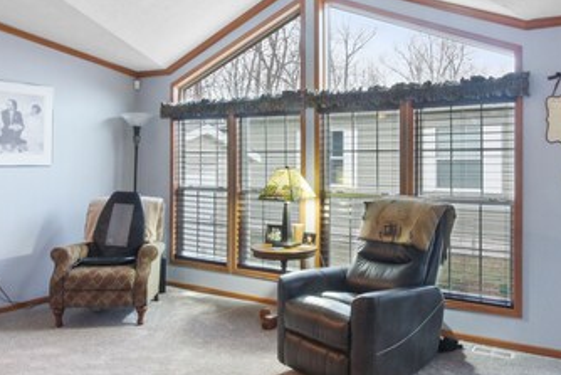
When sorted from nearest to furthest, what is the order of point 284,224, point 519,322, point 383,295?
point 383,295
point 519,322
point 284,224

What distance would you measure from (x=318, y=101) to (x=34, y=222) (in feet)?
9.04

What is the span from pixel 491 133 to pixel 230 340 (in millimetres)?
2394

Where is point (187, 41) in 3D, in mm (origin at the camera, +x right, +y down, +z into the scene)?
(-876, -1388, 5470)

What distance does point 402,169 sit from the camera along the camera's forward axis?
14.2 ft

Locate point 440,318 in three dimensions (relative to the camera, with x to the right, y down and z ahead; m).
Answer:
(1.01, 0.82, 3.53)

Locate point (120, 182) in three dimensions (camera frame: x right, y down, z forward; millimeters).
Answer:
(-1664, -52, 6059)

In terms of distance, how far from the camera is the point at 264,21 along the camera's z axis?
5.24 m

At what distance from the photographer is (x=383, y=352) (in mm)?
3063

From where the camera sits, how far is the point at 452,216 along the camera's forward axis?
3.64 m

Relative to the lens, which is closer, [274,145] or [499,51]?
[499,51]

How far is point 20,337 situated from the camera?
4.31 m

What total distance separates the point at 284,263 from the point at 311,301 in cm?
108

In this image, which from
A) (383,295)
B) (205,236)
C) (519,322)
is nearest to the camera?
(383,295)

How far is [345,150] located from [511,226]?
1.46 meters

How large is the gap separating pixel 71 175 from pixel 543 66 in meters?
4.21

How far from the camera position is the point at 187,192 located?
5.84 metres

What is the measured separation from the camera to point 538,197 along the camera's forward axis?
3744mm

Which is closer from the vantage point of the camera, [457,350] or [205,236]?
[457,350]

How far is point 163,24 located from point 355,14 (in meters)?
1.67

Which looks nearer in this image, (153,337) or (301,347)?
(301,347)

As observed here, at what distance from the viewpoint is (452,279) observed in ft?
13.8

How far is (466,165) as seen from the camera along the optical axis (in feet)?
13.4
